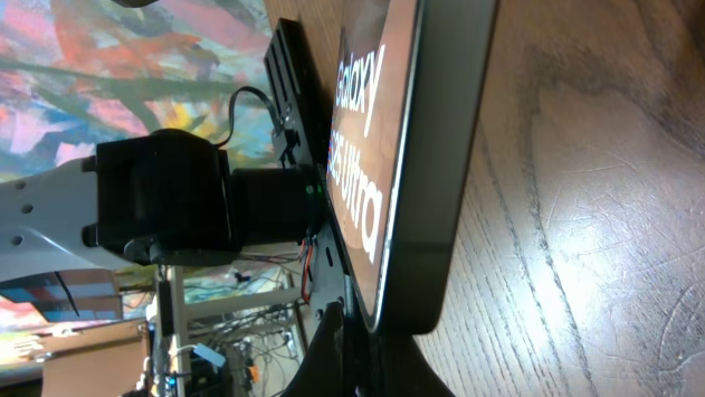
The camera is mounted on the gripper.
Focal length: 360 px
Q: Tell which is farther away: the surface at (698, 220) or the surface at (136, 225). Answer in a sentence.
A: That would be the surface at (136, 225).
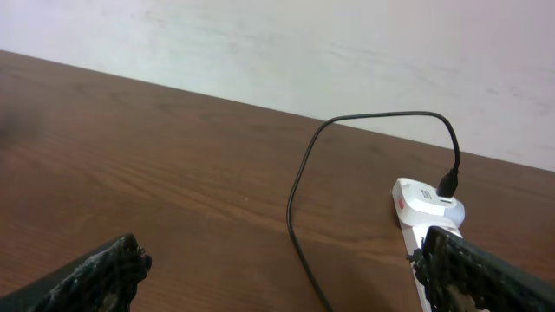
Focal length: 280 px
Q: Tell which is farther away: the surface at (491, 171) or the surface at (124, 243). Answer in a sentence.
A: That would be the surface at (491, 171).
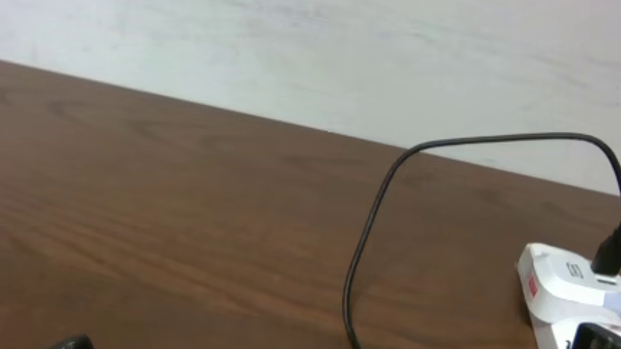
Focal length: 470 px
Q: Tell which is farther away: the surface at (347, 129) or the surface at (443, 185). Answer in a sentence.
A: That would be the surface at (347, 129).
